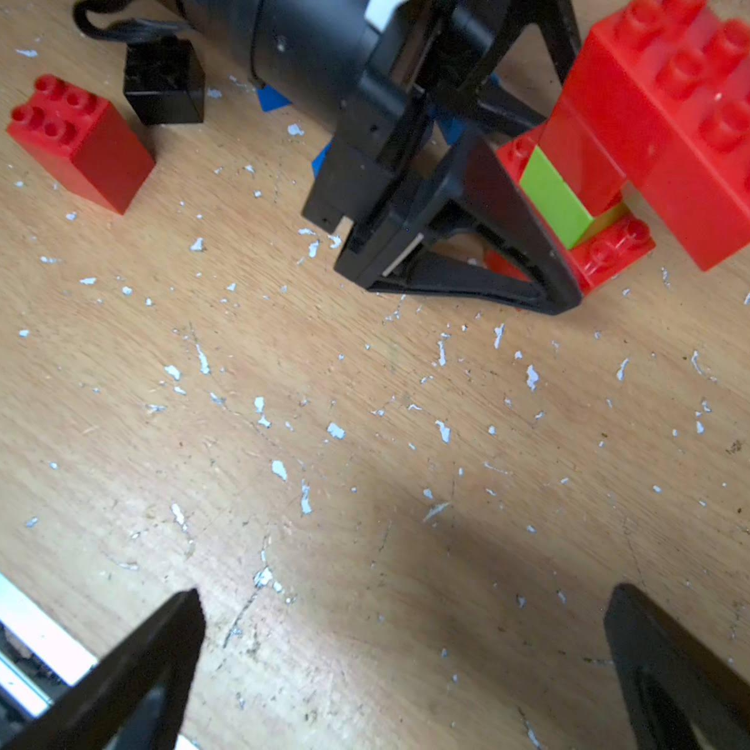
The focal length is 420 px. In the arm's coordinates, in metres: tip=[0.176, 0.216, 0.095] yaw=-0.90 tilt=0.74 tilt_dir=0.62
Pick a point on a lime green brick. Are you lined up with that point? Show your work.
Lime green brick: at (555, 201)
Where the gripper would land if lowered vertically: (387, 557)
Error right in the picture ≈ 0.057 m
Error up in the picture ≈ 0.119 m
Picture right, in the arm's axes = (cos(yaw), sin(yaw)) = (cos(-0.90), sin(-0.90)) = (0.622, -0.783)
Picture up, in the arm's axes = (-sin(yaw), cos(yaw)) = (0.783, 0.622)
Move = error right × picture right + error up × picture up = 0.057 × (0.622, -0.783) + 0.119 × (0.783, 0.622) = (0.129, 0.029) m
Target = tip + move = (0.176, 0.216) + (0.129, 0.029) = (0.305, 0.245) m
Distance to move = √(0.129² + 0.029²) = 0.132 m
Lined up (within 0.02 m)? 0.132 ≥ 0.02, so no
